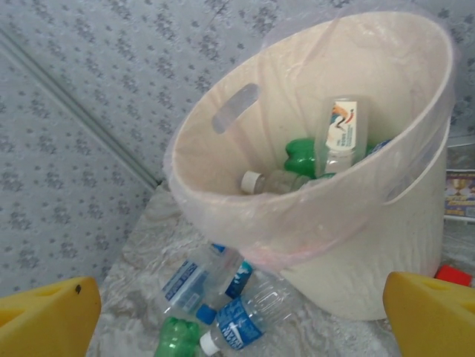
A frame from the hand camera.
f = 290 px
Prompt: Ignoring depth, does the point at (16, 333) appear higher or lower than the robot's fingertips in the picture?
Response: The point at (16, 333) is lower in the picture.

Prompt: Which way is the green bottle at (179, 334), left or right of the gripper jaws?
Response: For the green bottle at (179, 334), it's left.

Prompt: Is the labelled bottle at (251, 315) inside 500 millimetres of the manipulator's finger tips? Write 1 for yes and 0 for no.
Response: 1

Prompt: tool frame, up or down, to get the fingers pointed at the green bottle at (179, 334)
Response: Move down.

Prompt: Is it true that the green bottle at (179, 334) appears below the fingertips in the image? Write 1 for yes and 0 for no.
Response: 1.

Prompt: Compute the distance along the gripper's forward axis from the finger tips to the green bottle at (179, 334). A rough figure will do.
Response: 233 millimetres more.

